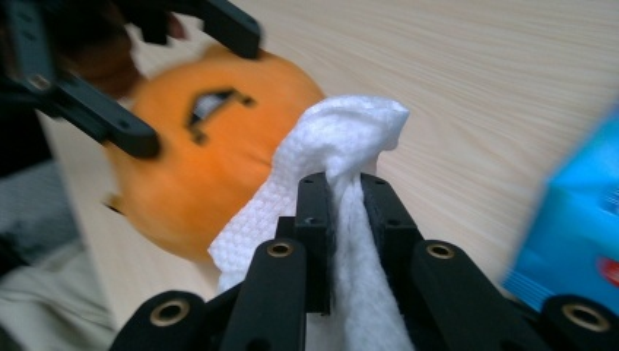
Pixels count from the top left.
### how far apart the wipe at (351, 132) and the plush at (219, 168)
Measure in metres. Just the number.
0.05

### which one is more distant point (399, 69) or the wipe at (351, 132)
point (399, 69)

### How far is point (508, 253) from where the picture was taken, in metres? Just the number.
0.17

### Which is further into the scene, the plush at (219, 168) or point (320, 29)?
point (320, 29)

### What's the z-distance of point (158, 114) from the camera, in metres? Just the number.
0.14

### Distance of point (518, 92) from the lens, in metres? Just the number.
0.24

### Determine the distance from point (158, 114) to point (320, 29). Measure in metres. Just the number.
0.29

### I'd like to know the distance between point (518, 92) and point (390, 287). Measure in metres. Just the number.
0.24

